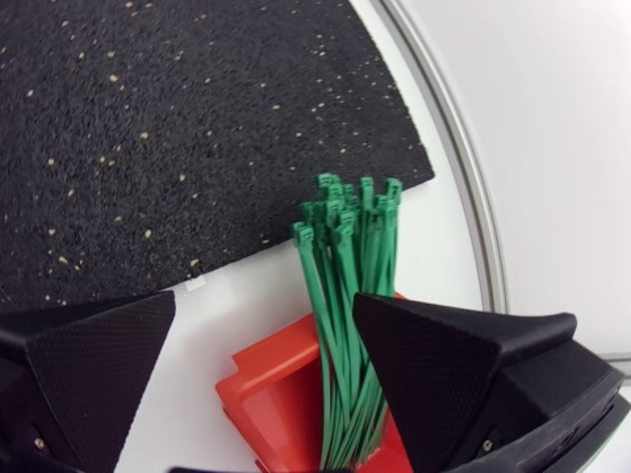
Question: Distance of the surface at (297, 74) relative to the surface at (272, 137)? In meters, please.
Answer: Around 0.081 m

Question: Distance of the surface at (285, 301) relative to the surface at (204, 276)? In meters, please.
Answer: Around 0.071 m

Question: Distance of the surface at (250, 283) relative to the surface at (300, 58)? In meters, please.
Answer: Around 0.224 m

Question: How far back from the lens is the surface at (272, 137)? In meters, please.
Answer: Around 0.239 m

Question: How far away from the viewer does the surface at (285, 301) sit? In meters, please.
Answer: Around 0.244 m

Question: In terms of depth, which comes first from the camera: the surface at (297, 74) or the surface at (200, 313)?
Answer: The surface at (200, 313)

